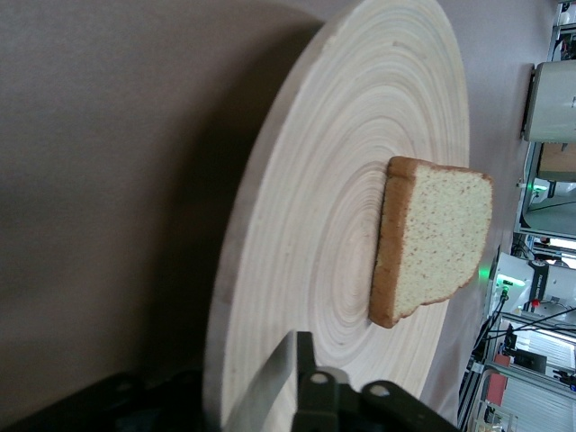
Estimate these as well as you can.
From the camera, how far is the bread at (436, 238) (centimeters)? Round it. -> 25 cm
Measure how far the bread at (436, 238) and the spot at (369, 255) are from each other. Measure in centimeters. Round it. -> 6 cm
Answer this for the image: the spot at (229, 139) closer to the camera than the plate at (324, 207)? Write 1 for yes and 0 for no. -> 1
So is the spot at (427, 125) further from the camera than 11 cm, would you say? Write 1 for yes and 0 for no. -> 1
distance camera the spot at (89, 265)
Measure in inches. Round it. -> 4 in
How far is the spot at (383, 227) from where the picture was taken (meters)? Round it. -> 0.22 m
